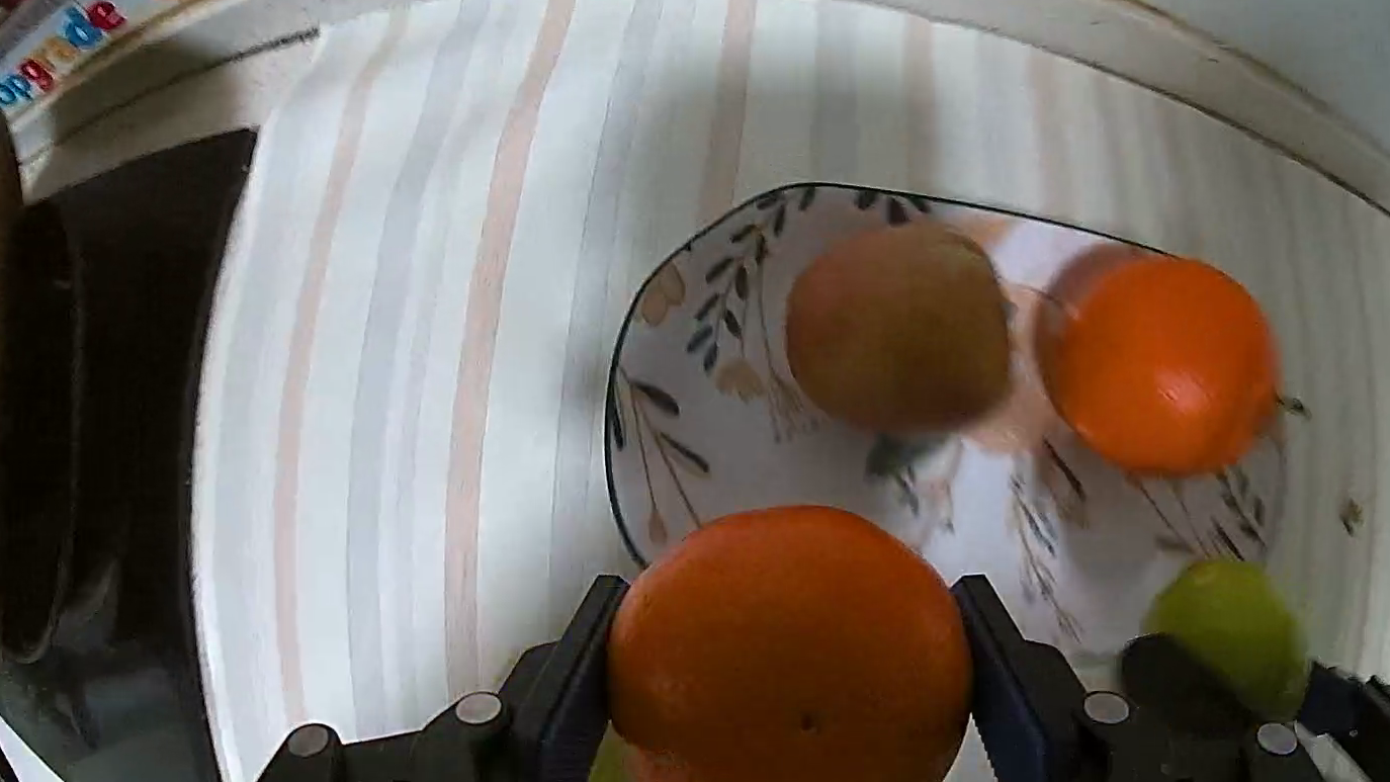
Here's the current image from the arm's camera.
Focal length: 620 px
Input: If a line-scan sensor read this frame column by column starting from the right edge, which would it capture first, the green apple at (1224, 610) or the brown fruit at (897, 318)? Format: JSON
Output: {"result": "the green apple"}
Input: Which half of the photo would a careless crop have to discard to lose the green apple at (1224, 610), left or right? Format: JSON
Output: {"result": "right"}
